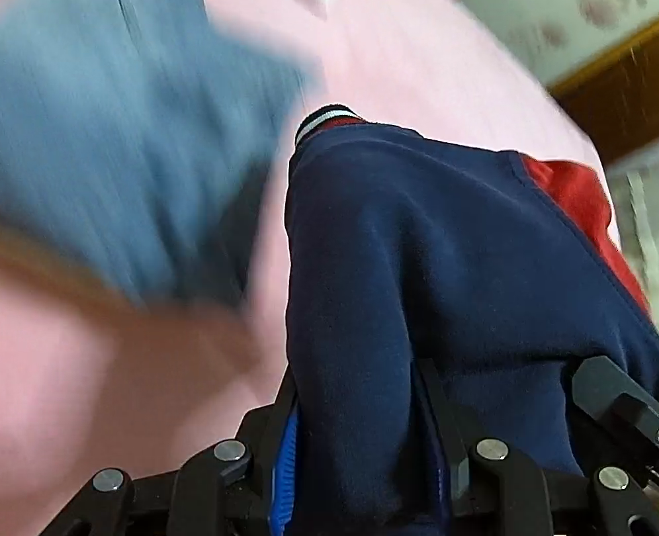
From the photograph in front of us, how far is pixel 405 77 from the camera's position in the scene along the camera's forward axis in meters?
0.699

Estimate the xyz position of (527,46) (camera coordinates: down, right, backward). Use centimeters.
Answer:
(-112.1, 98.1, -165.5)

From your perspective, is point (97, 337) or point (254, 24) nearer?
point (97, 337)

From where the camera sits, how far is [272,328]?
0.369 m

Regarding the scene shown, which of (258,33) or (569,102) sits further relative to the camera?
(569,102)

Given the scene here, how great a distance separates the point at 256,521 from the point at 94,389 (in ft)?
0.871

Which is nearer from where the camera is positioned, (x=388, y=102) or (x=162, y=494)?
(x=162, y=494)

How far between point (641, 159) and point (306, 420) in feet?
10.837

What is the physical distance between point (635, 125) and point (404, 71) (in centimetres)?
257.7

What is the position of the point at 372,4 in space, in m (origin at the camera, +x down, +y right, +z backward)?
(-0.590, 0.088, -0.772)

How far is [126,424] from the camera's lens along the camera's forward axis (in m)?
0.267

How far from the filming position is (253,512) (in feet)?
0.205

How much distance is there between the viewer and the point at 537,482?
0.061m

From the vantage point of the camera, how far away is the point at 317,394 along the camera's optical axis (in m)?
0.096

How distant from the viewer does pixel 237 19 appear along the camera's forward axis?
1.674ft

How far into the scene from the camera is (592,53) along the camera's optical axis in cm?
154.4

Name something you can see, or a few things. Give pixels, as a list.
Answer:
- folded navy-and-red fleece garment (421, 253)

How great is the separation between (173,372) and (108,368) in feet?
0.175
